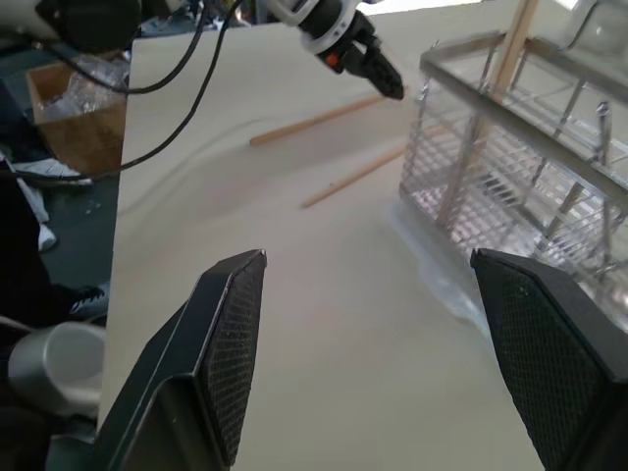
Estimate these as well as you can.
<question>Depth to the spot at pixel column 516, row 197, please.
A. 24.3 cm
B. 17.1 cm
C. 8.5 cm
D. 12.1 cm</question>
<answer>A. 24.3 cm</answer>
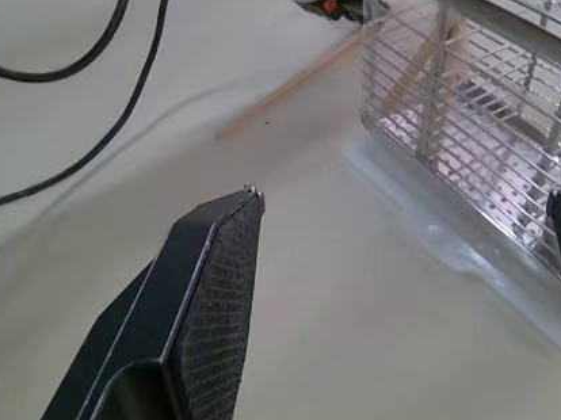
<question>Depth to the spot at pixel column 113, row 130, please.
A. 13.0 cm
B. 22.5 cm
C. 38.9 cm</question>
<answer>C. 38.9 cm</answer>
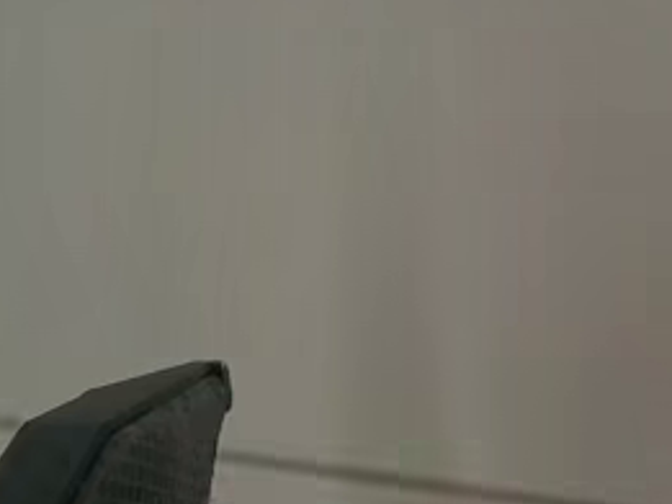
<question>Depth to the spot at pixel column 328, row 348, please.
A. 12.0 cm
B. 20.0 cm</question>
<answer>B. 20.0 cm</answer>
